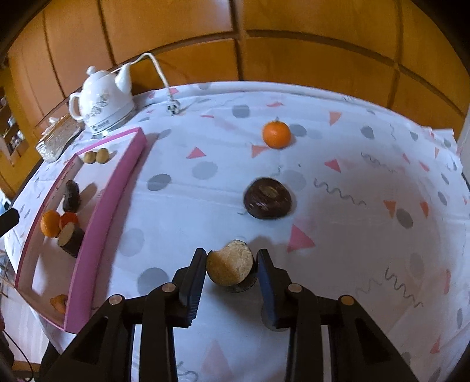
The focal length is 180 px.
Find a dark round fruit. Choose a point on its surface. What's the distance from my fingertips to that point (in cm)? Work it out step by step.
Where the fingertips would meet: at (232, 254), depth ≈ 12.9 cm
Dark round fruit: at (268, 198), depth ≈ 15.4 cm
Ahead = object depth − fingertip depth = 15.4 − 12.9 = 2.5 cm
Right of the fingertips ≈ 3.1 cm
Down from the fingertips ≈ -4.2 cm
Straight-line distance = √(ahead² + right² + down²) = √(2.5² + 3.1² + (-4.2)²) = 5.8 cm
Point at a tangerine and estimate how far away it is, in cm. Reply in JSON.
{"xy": [276, 134], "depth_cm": 21.3}
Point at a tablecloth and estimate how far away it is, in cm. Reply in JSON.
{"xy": [352, 235], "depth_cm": 14.5}
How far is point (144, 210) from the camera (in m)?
0.181
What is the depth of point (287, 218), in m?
0.164
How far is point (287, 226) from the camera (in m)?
0.159
